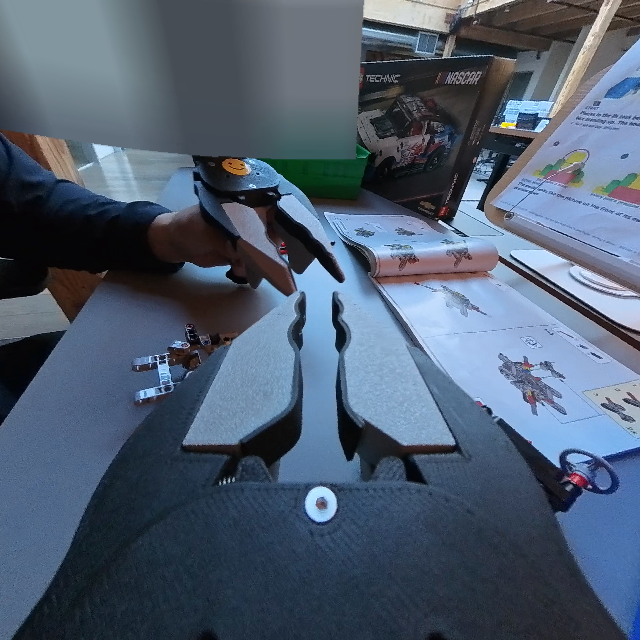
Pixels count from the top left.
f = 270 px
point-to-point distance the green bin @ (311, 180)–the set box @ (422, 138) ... 25.1 cm
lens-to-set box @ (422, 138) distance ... 57.2 cm
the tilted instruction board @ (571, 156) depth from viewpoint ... 36.8 cm
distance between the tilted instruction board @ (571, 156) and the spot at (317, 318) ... 41.9 cm
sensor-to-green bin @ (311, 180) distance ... 62.2 cm
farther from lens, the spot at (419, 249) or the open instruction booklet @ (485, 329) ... the spot at (419, 249)
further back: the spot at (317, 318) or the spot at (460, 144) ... the spot at (460, 144)
